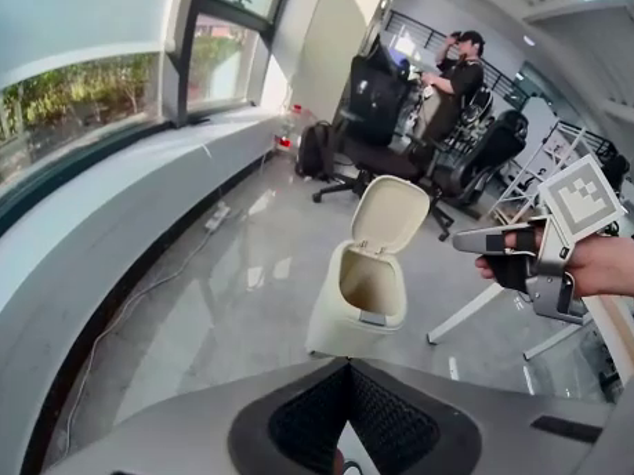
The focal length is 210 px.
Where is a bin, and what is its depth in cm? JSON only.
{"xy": [362, 297], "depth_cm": 77.8}
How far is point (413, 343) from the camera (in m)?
0.93
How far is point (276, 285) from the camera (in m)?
0.89
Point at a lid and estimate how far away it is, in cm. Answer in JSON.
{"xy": [392, 209], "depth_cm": 57.1}
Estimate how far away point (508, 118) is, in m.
1.01
